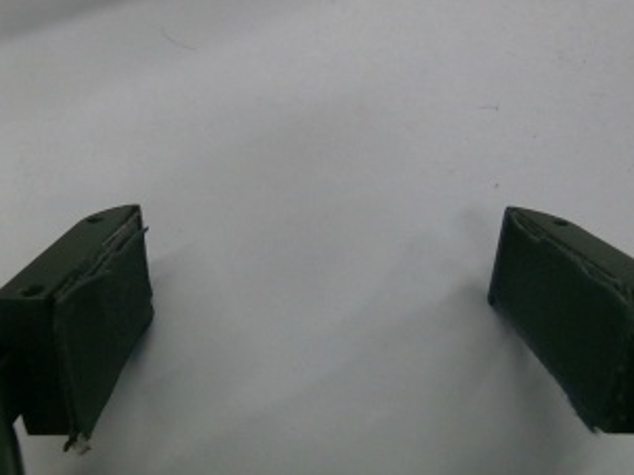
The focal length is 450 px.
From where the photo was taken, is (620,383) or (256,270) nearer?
(620,383)

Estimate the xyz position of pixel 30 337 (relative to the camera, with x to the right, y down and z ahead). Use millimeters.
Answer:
(-40, 14, 61)

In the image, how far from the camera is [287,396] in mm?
95

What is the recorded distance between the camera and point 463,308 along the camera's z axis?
0.107 meters

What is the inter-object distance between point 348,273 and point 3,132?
0.102 meters

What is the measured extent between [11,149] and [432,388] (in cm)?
12.3

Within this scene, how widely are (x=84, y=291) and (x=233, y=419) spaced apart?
4.3 cm

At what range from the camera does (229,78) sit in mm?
135

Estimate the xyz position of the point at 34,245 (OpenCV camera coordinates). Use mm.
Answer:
(-69, 2, 106)

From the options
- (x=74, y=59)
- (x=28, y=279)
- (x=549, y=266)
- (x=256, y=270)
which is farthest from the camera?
(x=74, y=59)

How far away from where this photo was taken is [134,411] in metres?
0.092

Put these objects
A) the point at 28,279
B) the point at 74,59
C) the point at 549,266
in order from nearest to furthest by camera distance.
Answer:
the point at 28,279, the point at 549,266, the point at 74,59

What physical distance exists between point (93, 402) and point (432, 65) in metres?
0.130

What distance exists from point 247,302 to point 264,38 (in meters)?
0.089

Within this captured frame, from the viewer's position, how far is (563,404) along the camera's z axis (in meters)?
0.099

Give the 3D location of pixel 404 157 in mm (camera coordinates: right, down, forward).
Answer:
(24, -22, 126)

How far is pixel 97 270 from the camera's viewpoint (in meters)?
0.072

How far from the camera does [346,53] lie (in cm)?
14.4

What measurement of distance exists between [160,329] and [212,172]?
0.043 m

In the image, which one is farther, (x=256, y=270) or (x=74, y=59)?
(x=74, y=59)

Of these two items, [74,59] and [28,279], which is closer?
[28,279]

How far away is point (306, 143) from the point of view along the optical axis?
0.414 feet

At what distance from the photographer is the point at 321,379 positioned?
0.098 meters
